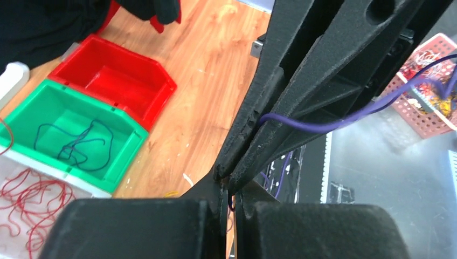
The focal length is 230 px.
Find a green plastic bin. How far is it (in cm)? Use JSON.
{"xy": [91, 151], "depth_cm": 42.0}
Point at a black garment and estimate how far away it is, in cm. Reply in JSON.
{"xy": [43, 24], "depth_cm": 45.6}
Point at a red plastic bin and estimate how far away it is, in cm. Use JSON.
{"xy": [116, 75], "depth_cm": 49.4}
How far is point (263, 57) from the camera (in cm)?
8.6
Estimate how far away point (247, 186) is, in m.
0.094
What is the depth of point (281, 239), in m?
0.031
